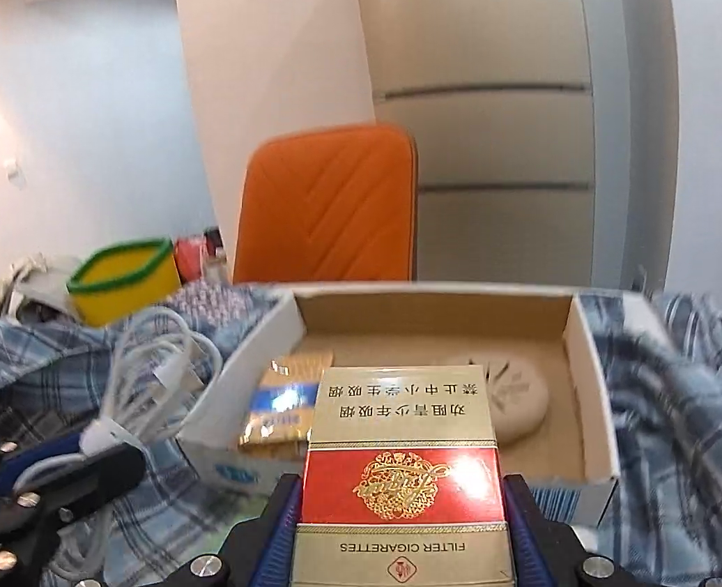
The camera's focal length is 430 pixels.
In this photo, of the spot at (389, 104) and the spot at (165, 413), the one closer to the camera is the spot at (165, 413).
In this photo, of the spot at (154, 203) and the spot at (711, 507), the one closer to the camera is the spot at (711, 507).
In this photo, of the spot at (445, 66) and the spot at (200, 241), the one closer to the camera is the spot at (445, 66).
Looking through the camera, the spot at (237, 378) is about 12 inches away.
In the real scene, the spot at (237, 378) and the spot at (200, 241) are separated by 107 inches, point to point.
